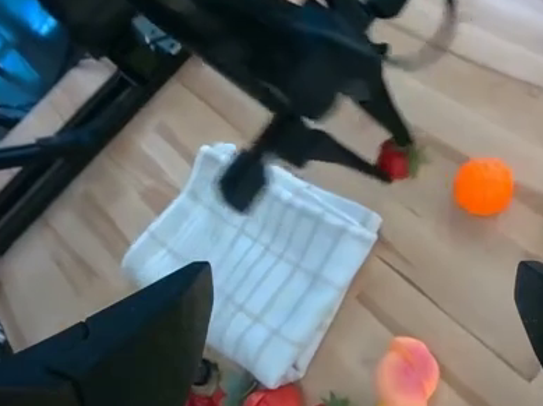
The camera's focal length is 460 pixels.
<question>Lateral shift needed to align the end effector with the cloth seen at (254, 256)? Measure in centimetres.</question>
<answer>Left 9.0 cm</answer>
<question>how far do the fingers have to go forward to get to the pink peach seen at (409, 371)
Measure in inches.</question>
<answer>7.3 in</answer>
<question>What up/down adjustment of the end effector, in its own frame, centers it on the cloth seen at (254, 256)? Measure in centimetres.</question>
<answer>Down 15.2 cm</answer>
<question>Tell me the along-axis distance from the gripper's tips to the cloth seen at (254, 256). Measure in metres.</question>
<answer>0.307 m</answer>
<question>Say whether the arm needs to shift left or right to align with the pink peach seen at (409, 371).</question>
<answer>Right</answer>
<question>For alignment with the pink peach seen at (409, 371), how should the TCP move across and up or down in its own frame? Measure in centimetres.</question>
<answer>Right 4.7 cm and down 18.9 cm</answer>
